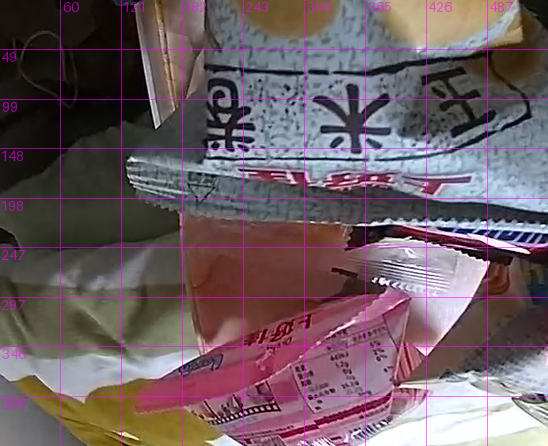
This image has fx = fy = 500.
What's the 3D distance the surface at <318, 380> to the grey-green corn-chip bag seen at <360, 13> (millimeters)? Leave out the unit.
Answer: 140
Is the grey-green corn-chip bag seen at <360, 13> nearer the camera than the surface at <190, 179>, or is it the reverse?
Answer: grey-green corn-chip bag seen at <360, 13>
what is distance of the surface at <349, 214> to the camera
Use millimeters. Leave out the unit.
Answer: 110
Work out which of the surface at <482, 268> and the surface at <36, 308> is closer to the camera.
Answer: surface at <482, 268>
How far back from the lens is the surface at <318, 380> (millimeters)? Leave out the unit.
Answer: 179
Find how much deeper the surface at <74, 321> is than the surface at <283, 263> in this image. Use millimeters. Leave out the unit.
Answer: 254
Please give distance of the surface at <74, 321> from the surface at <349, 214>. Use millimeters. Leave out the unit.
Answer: 411
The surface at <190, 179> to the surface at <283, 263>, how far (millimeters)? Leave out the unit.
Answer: 88
